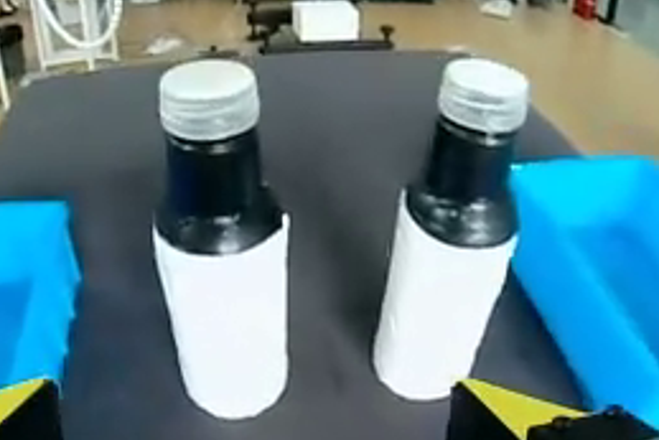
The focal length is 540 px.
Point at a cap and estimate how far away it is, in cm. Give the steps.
Position in the image: (209, 95)
Edges: (161, 101), (258, 101)
Size in pixels = 258 − 161 = 97 px
Actual size ≈ 3.7 cm
Depth = focal length × actual size ÷ size in pixels = 540 × 3.7 ÷ 97 = 20.6 cm
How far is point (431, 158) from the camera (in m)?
0.25
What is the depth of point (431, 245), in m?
0.25
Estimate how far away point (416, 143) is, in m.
0.57
